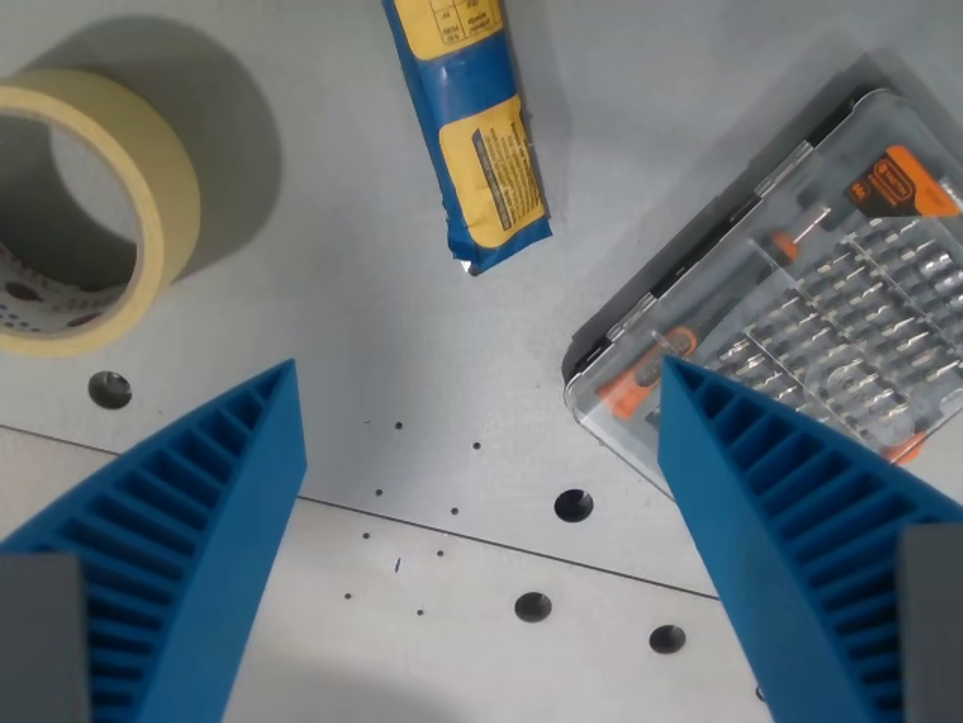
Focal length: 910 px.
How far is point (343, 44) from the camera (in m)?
0.34
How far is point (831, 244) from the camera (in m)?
0.35
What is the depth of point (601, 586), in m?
0.44
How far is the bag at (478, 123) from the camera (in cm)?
32.4
